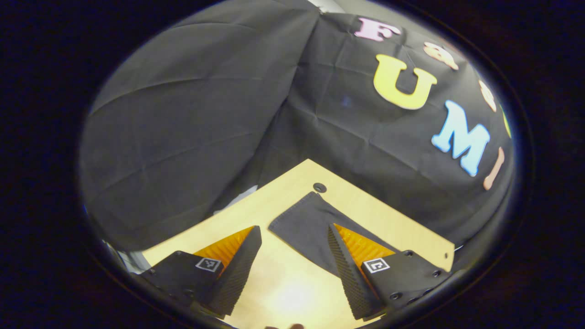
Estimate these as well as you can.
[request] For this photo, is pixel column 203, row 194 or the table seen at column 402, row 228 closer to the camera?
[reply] table seen at column 402, row 228
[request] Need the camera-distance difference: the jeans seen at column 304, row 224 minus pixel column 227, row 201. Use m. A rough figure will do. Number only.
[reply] -0.70
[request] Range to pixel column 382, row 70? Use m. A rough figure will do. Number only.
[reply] 0.43
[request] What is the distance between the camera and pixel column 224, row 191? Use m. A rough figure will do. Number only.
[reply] 0.98
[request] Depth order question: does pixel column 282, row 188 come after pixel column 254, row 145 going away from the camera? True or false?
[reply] false
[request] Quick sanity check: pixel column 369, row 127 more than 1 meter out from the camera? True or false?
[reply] false
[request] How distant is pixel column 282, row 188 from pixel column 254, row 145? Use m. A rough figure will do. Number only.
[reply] 0.58
